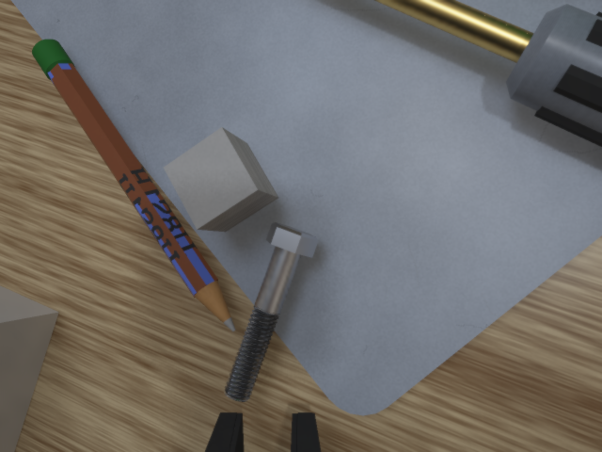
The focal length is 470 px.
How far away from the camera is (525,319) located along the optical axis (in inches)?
4.84

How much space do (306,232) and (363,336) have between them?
0.034m

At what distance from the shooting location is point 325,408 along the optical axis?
134 mm

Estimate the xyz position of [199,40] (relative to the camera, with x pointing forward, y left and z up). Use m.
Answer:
(0.147, 0.032, 0.059)

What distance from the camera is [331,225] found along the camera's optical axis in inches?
5.29

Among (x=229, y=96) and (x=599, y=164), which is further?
(x=229, y=96)

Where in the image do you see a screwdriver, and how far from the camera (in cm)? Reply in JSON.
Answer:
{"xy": [545, 58], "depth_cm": 10.2}

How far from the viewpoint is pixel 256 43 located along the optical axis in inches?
5.60

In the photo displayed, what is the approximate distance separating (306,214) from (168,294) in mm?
51

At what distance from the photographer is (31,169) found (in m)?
0.161

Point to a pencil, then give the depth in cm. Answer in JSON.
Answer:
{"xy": [133, 179], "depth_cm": 14.0}

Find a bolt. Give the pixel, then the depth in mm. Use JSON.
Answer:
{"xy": [267, 307], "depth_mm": 127}

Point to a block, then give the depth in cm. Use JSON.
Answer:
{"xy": [220, 182], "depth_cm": 12.2}

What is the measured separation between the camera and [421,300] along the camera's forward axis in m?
0.128

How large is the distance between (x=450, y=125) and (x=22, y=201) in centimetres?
14.3

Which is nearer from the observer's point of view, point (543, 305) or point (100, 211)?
point (543, 305)

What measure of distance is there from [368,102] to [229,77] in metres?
0.044

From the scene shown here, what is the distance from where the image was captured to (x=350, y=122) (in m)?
0.134

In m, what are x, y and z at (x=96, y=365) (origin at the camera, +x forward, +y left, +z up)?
(0.152, 0.067, -0.046)

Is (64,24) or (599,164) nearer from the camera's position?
(599,164)

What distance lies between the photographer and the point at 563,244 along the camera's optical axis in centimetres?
12.0
